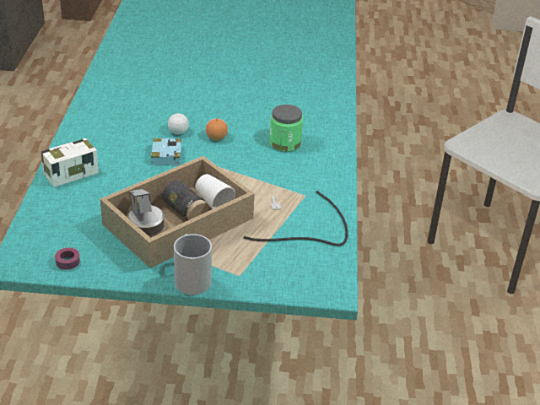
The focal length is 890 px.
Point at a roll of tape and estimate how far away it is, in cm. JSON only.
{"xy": [67, 262], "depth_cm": 197.5}
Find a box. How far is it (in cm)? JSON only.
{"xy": [140, 201], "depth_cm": 204.7}
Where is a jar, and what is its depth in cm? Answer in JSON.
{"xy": [286, 127], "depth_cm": 235.2}
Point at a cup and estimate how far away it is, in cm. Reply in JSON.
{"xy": [214, 191], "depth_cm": 209.6}
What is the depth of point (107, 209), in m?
2.063
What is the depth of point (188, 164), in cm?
220.4
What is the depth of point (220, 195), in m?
2.161
